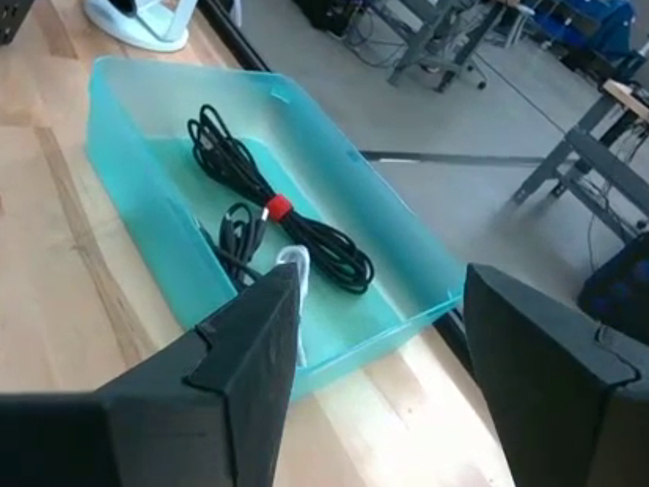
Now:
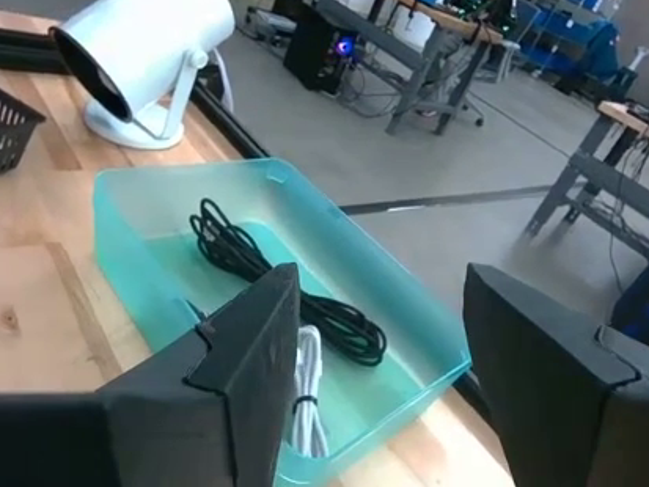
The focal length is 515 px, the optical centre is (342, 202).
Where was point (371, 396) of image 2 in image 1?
[352, 322]
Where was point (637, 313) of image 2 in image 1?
[605, 291]
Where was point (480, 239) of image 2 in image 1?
[467, 201]
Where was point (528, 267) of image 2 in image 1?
[510, 235]
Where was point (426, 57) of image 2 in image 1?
[439, 10]
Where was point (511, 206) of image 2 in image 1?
[501, 173]
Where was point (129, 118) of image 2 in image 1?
[133, 13]
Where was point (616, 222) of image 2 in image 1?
[601, 202]
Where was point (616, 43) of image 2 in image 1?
[631, 24]
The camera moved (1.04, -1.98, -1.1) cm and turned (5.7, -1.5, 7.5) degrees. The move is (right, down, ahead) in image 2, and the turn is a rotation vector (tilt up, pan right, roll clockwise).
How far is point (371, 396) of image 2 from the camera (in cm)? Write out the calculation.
Match in image 1: (352, 322)
Lens distortion: small
Corrected for the turn = (352, 322) rotated by (-5.7, 1.5, -7.5) degrees = (385, 374)
Parallax in y = 374 - 396 = -22 px
Pixels from centre = 374 - 202 = 172 px
Depth = (focal length · move down - pixels from centre · move ahead) / parallax = (515 · (-1.98) - 172 · (-1.1)) / (-22) = (-1019.7 - (-189.2)) / (-22) = -830.5 / (-22) = 37.8 cm
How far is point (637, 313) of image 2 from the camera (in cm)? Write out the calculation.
Match in image 1: (605, 291)
Lens distortion: small
Corrected for the turn = (605, 291) rotated by (-5.7, 1.5, -7.5) degrees = (641, 309)
Parallax in x = 641 - 637 = 4 px, too small to triangulate
Depth ≈ 230.9 cm
